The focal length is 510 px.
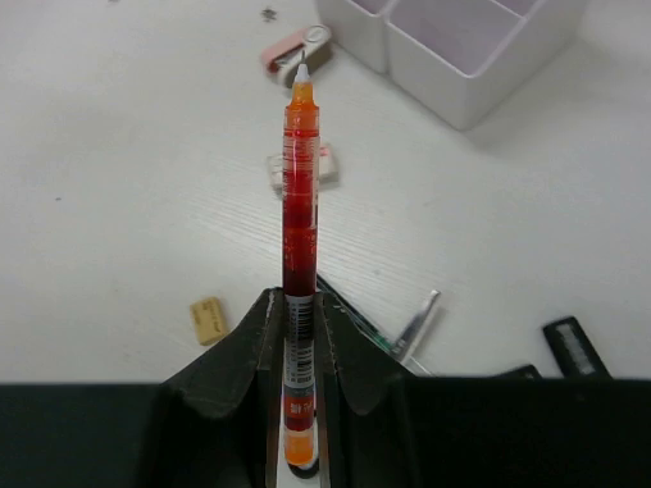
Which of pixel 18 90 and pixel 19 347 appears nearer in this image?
pixel 19 347

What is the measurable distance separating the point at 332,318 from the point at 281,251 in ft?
0.95

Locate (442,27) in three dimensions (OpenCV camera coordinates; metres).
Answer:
(0.095, -0.176, 0.410)

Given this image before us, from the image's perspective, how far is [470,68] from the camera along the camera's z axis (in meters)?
0.41

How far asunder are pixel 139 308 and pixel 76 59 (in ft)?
1.01

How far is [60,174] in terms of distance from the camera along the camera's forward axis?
0.47m

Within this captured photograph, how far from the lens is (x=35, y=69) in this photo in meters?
0.54

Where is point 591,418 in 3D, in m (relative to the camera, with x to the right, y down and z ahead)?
(0.017, 0.011, 0.033)

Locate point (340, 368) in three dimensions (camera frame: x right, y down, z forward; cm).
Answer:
(0.2, 2.1, 8.8)

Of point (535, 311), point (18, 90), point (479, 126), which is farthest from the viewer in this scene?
point (18, 90)

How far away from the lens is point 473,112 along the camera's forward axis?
1.302 ft

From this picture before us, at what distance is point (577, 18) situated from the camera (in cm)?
40.6

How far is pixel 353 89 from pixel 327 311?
1.207 feet

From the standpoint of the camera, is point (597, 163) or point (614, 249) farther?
point (597, 163)

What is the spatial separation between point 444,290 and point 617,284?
0.12 metres

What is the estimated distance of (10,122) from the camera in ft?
1.68

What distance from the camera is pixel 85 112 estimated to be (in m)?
0.50

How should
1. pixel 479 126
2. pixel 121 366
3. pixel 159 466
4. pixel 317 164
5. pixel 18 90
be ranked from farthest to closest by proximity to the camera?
pixel 18 90 > pixel 479 126 > pixel 121 366 > pixel 317 164 > pixel 159 466

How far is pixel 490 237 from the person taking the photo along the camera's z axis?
0.38m

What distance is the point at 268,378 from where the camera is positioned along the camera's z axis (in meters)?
0.09

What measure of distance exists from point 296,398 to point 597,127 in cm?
36.3

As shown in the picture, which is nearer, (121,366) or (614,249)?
(614,249)

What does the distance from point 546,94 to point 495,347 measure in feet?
0.71
